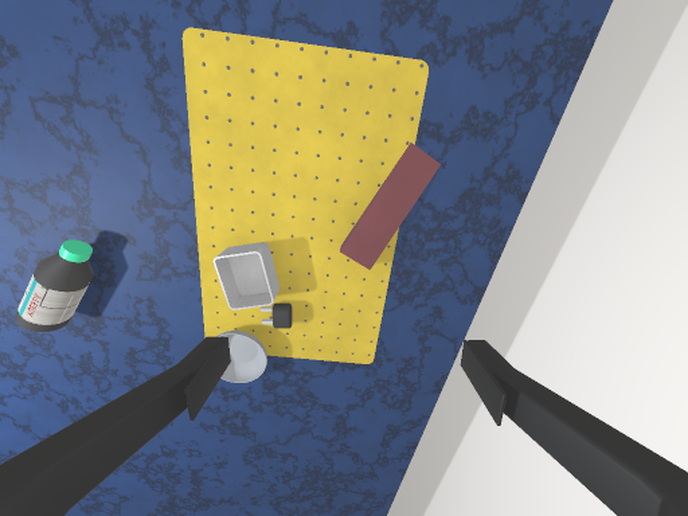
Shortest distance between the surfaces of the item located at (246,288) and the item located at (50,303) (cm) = 16.9
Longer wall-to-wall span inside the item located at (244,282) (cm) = 7.5
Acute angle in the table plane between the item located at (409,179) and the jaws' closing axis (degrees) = 57
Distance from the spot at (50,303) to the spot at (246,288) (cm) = 24.7
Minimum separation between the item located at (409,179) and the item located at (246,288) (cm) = 10.0
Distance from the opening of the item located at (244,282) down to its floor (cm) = 3.8
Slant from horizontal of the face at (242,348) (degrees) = 0
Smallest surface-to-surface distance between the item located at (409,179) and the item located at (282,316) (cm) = 11.6
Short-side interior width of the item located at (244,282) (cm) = 5.9
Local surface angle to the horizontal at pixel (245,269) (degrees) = 0
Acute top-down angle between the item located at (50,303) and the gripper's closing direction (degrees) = 52
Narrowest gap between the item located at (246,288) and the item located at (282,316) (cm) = 1.4
